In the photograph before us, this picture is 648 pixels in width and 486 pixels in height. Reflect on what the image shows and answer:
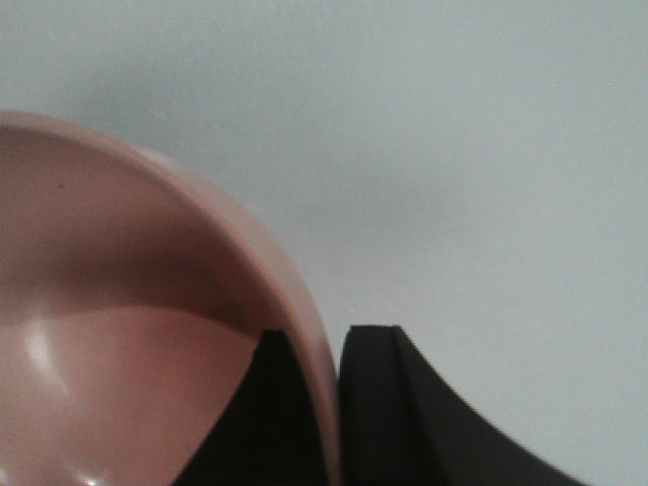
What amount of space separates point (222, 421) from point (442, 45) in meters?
0.203

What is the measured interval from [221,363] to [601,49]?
0.216 meters

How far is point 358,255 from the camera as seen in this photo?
0.733ft

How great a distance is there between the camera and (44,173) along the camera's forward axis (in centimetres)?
13.0

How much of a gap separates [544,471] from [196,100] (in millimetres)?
207

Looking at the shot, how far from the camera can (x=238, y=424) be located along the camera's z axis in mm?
81

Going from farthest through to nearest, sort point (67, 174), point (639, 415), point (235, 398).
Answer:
point (639, 415), point (67, 174), point (235, 398)

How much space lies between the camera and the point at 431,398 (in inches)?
3.32

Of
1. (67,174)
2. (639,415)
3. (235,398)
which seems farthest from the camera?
(639,415)

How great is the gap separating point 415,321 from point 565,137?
4.25 inches

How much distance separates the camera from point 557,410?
0.224m

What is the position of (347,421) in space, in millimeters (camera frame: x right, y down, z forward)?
(5, 32, 85)

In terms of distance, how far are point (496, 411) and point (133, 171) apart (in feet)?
0.603

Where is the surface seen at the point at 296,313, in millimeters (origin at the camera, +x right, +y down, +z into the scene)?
(-9, 28, 173)

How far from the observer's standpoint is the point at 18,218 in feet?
0.450

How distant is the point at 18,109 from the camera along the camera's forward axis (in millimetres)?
231

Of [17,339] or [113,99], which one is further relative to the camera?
[113,99]

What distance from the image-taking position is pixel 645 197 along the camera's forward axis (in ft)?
0.744

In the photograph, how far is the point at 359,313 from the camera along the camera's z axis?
8.73 inches

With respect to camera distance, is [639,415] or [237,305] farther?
[639,415]

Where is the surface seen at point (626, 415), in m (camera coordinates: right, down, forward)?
(0.136, 0.082, 0.223)

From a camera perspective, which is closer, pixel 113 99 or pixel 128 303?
pixel 128 303

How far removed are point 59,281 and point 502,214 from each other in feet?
0.588
